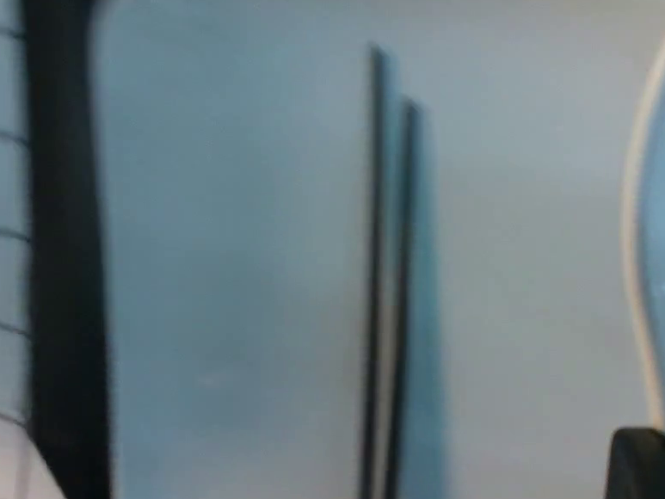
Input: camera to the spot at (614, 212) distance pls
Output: 257 mm
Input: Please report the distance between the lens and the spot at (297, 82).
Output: 294 mm
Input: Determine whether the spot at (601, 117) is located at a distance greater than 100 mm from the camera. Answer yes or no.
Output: yes
